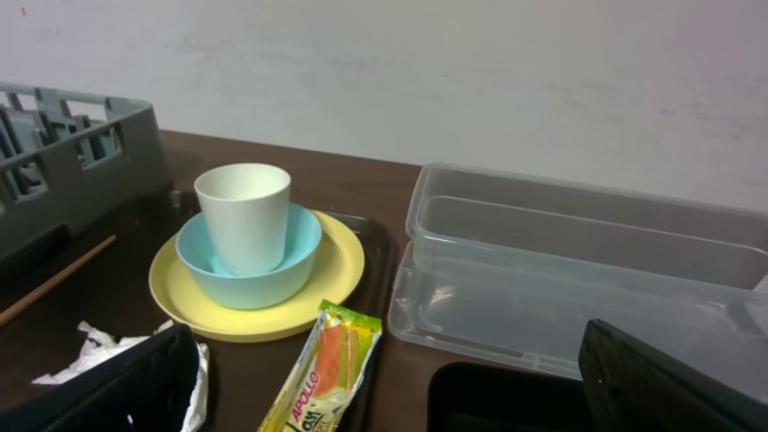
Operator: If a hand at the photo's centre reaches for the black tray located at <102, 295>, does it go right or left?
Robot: Left.
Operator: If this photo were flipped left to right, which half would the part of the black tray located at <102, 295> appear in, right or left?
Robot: Right.
